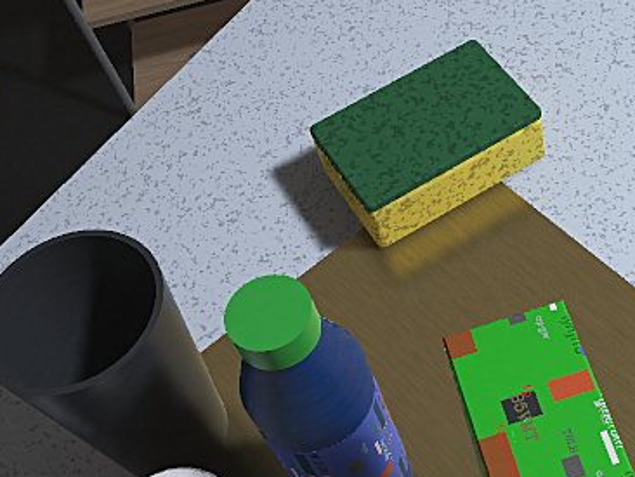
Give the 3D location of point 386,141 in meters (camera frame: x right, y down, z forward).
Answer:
(0.035, -0.049, 0.531)

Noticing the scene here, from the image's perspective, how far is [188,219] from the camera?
0.581 m

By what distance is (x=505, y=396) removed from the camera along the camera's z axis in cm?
29.2

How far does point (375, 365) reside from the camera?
0.498 meters

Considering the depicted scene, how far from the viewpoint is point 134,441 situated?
0.440 meters

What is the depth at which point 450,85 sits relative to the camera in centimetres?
54.3

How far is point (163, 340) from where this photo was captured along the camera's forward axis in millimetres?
412

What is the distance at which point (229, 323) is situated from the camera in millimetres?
350

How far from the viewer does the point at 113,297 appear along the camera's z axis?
0.465 m

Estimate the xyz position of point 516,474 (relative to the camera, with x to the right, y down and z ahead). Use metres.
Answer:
(0.054, 0.065, 0.278)

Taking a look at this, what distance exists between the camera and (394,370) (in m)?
0.493
